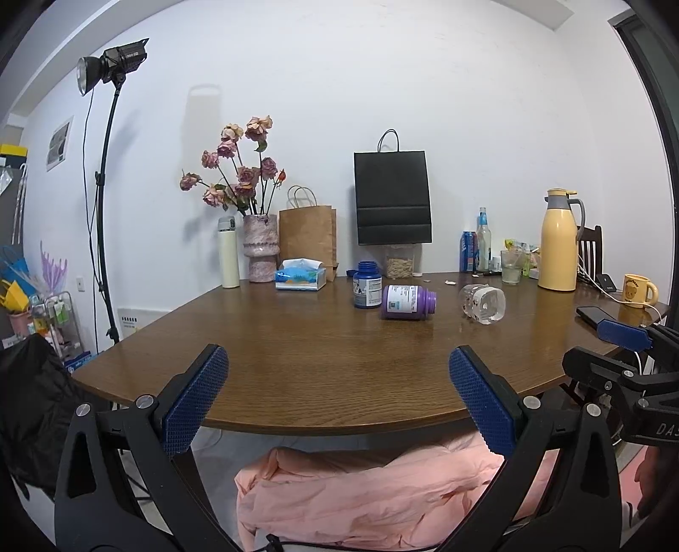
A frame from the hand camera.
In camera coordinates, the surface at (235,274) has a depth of 83.7 centimetres.
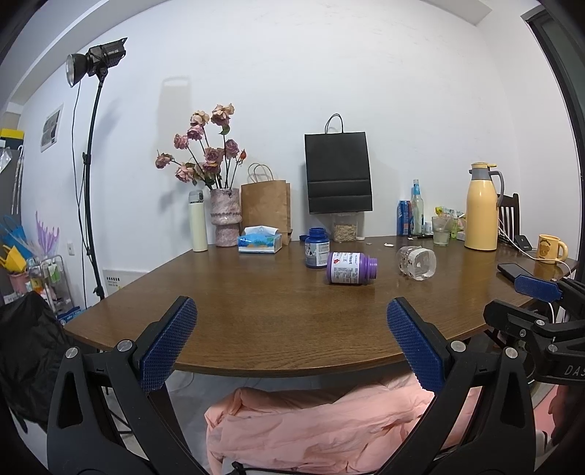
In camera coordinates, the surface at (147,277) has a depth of 51.8 centimetres.
